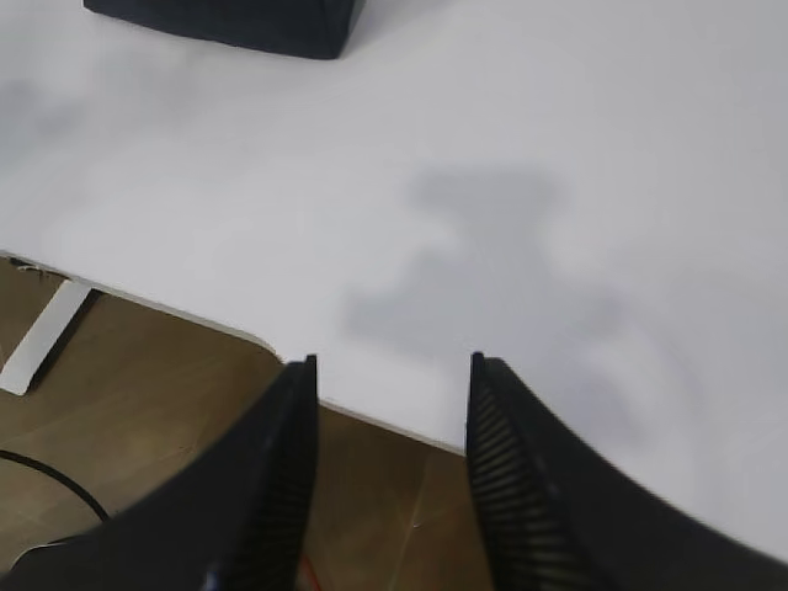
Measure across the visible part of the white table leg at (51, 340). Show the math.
Physical span: about 7.5 cm
Endpoints: (31, 326), (63, 348)
Apparent span = sqrt((63 - 31)^2 + (348 - 326)^2) = 39 px
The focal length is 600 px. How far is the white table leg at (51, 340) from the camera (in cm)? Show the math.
Depth = focal length * physical span / apparent span = 600 * 7.5 / 39 = 115.4 cm
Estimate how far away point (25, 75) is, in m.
0.497
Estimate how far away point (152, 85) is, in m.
0.491
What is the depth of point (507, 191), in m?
0.440
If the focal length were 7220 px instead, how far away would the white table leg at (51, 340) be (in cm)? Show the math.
Depth = focal length * physical span / apparent span = 7220 * 7.5 / 39 = 1388.5 cm
